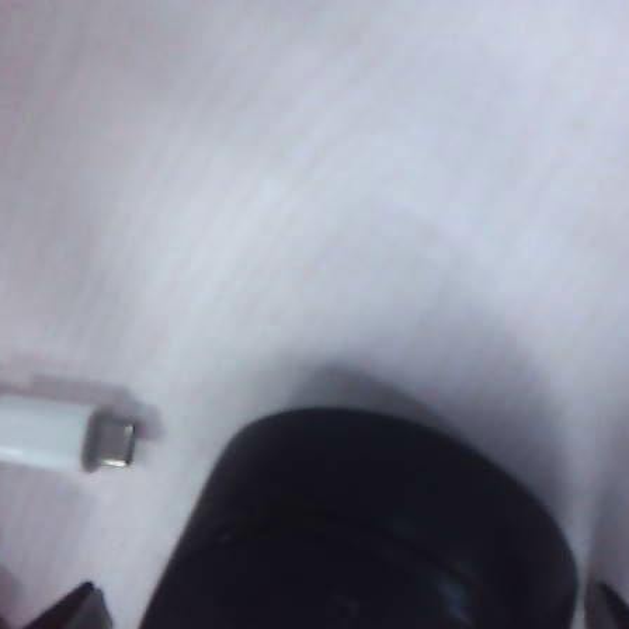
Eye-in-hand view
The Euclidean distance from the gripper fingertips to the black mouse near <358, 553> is 0.020 m.
